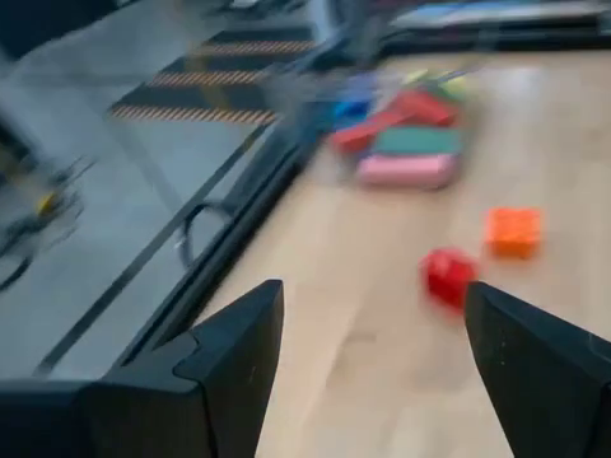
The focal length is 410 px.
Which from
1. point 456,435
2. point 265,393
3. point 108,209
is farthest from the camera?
point 108,209

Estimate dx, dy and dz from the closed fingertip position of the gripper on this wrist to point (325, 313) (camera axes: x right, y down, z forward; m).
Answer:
(-0.005, 0.039, 0.178)

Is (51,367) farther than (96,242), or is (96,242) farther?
(96,242)

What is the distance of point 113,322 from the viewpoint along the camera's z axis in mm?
1543

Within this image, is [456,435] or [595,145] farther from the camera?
[595,145]

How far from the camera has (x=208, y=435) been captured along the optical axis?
0.198 feet

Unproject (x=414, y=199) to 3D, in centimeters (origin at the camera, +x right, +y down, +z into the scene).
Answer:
(9.4, -2.6, 34.9)

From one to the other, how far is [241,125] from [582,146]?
2.224m

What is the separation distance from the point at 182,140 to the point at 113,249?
86.1 centimetres

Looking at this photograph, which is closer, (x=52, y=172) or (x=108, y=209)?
(x=108, y=209)

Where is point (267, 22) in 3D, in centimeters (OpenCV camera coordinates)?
(-33.3, -187.2, 376.9)

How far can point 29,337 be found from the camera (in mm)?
1596

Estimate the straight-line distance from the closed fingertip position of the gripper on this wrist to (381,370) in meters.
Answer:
0.154

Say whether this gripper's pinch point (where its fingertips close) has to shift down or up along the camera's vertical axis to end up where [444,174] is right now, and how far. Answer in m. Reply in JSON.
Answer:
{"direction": "up", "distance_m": 0.067}

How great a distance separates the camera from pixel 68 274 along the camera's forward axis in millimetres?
1812

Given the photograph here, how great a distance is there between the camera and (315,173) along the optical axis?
405mm

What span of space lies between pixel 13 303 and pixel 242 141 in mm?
1260

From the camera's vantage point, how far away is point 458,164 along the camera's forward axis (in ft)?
1.198

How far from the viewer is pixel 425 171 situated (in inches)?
13.66

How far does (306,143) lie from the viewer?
420mm

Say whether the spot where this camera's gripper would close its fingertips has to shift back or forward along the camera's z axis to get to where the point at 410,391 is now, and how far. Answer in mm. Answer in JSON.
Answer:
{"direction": "forward", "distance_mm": 123}

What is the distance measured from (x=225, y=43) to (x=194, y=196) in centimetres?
213.9

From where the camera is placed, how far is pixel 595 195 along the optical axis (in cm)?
30.2

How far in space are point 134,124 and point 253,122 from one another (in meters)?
0.898

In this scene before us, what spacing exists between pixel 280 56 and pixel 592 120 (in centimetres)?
294.9

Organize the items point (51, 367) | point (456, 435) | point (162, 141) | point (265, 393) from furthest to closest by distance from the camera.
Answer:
point (162, 141) → point (51, 367) → point (456, 435) → point (265, 393)

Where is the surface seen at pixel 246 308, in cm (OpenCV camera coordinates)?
(-1.2, 1.7, 8.8)
